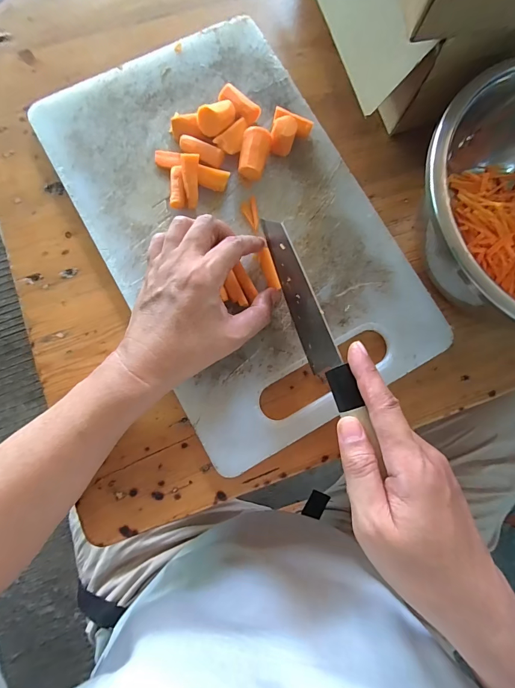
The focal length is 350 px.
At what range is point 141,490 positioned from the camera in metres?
0.301

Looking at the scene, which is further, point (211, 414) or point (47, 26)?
point (47, 26)

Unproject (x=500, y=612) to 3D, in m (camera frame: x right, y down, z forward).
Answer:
(0.138, 0.152, 0.197)

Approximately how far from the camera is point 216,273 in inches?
10.23

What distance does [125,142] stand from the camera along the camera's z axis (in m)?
0.337

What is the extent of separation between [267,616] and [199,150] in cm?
41.2

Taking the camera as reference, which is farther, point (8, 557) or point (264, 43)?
point (264, 43)

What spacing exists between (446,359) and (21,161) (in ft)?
1.499

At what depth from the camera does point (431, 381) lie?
0.329m

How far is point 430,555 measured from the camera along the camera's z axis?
18.9 cm

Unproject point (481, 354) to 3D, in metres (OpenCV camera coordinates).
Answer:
(0.216, 0.010, 0.337)

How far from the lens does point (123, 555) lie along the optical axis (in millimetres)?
428

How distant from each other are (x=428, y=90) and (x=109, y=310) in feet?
1.152

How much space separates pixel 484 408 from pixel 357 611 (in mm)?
271

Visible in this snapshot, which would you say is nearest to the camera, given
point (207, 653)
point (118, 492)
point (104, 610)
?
point (207, 653)

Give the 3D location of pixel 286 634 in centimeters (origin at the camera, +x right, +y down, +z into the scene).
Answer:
(2.3, 22.4, 26.9)

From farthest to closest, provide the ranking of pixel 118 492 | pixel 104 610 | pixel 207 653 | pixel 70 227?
pixel 104 610
pixel 70 227
pixel 118 492
pixel 207 653

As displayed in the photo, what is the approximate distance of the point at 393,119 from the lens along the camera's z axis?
35.6 cm

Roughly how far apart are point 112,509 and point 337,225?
32.8cm

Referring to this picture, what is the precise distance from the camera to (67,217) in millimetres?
336

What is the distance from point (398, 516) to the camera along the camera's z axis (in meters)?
0.198

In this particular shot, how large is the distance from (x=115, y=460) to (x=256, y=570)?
172mm
